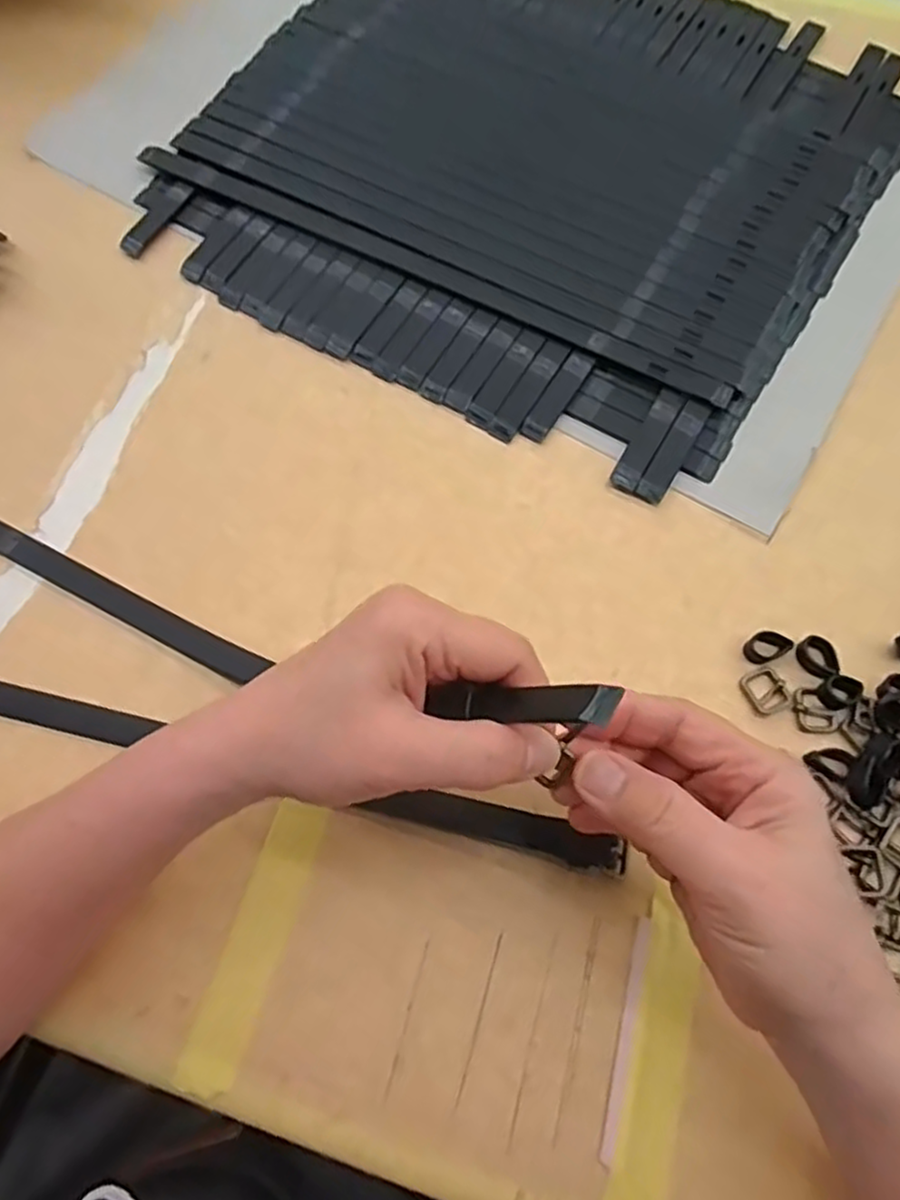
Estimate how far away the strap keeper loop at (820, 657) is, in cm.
35.9
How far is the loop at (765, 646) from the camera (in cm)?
36.4
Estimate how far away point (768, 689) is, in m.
0.356
